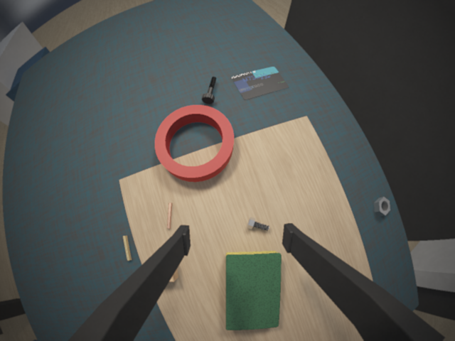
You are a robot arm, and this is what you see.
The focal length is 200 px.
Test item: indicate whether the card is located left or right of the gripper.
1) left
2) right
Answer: 2
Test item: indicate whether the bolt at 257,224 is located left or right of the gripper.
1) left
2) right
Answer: 2
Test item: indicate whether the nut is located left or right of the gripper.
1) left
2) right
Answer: 2
